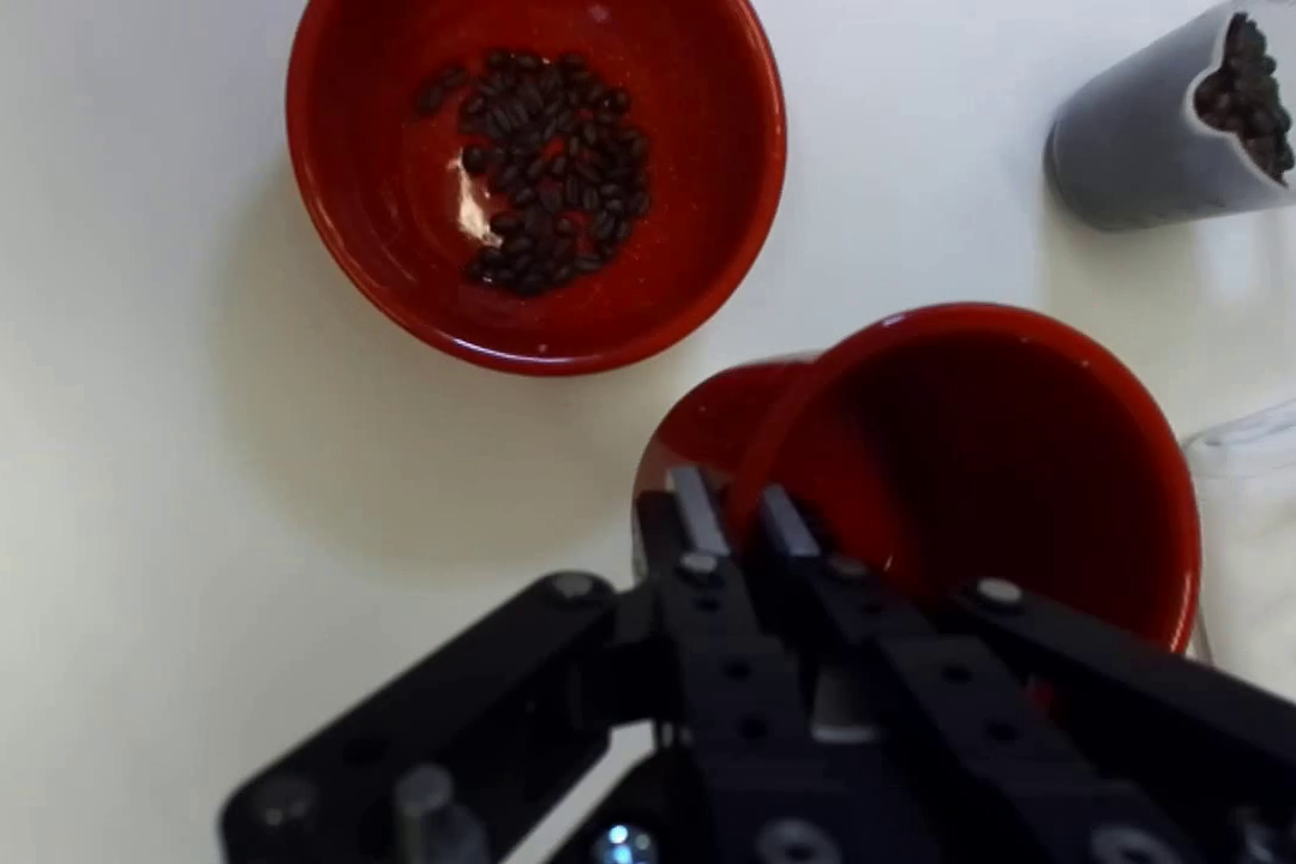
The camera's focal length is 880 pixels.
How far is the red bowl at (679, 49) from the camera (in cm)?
28.2
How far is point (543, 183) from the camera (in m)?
0.328
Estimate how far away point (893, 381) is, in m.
0.212
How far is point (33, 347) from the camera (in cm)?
30.7
